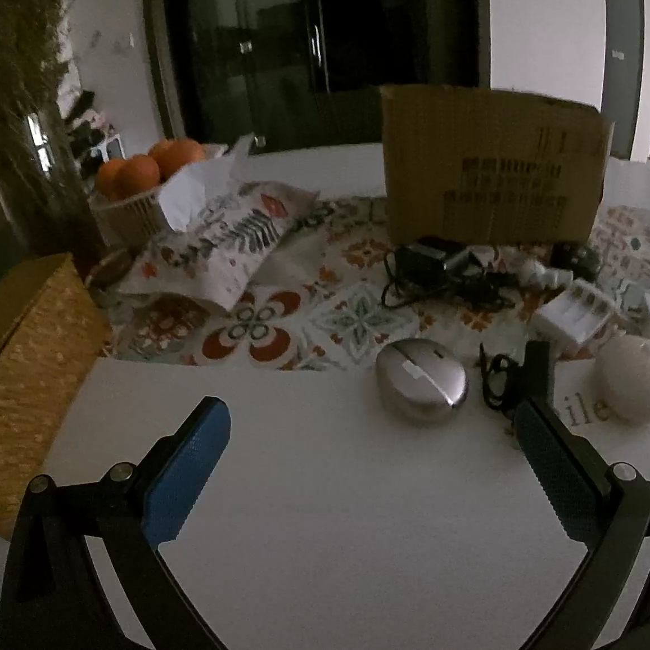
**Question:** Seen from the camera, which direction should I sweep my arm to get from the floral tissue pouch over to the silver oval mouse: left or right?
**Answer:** Right

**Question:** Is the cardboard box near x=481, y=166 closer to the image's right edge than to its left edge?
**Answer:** Yes

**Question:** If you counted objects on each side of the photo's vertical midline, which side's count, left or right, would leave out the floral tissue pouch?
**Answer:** Right

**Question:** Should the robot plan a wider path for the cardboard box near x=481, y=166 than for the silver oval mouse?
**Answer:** Yes

